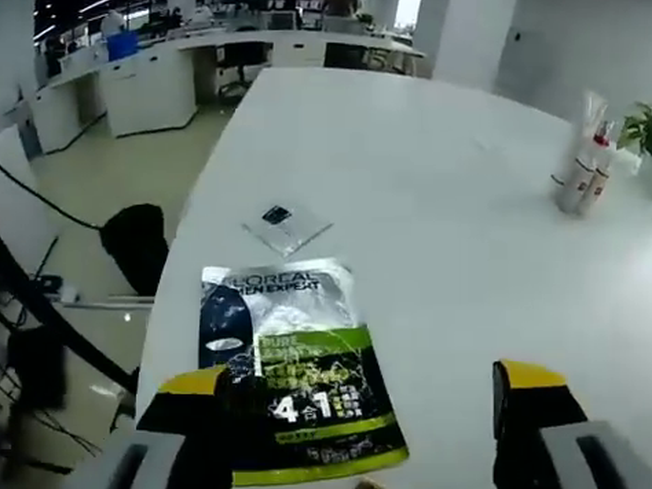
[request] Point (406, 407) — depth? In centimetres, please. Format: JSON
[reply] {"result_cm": 15.6}
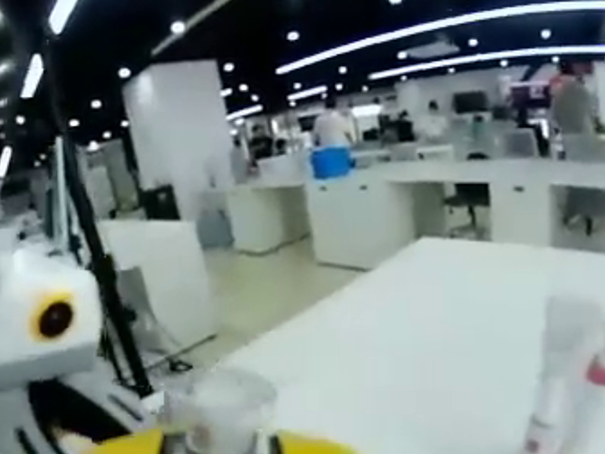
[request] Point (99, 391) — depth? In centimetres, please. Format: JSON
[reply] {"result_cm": 17.0}
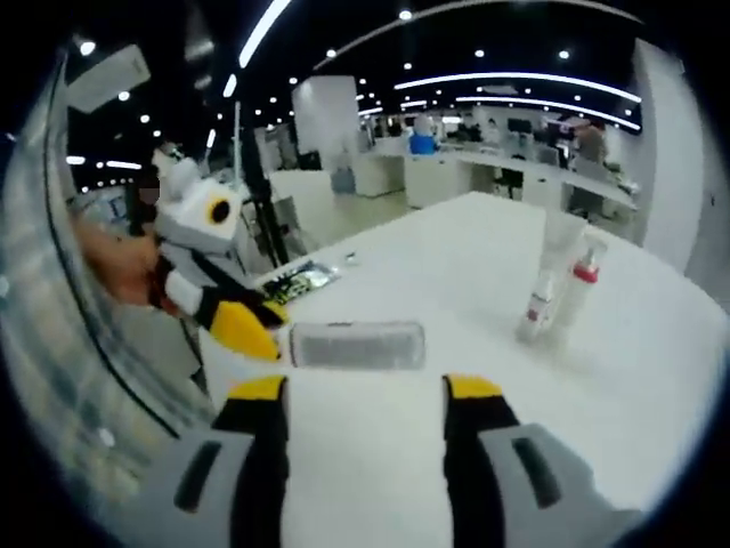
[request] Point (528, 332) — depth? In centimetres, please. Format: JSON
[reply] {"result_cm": 26.9}
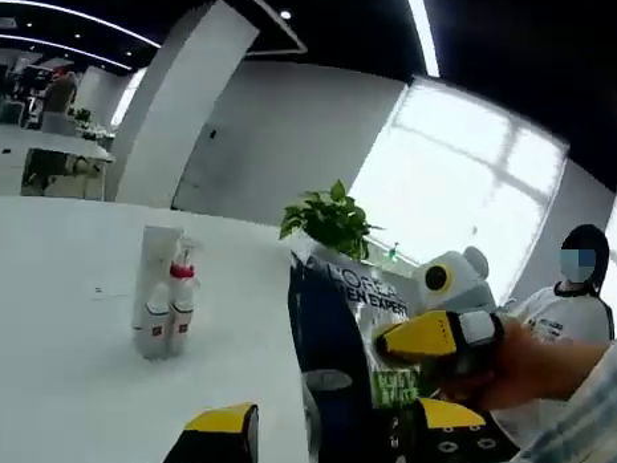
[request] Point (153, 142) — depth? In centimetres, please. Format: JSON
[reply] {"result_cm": 230.6}
